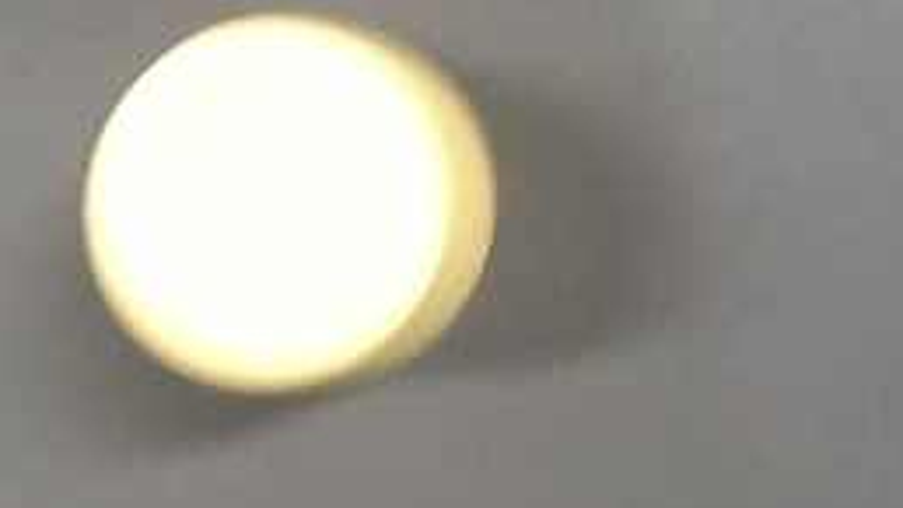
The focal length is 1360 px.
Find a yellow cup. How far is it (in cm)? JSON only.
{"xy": [288, 204], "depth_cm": 21.4}
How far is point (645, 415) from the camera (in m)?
0.295
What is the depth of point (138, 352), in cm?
29.8
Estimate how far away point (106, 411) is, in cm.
29.9
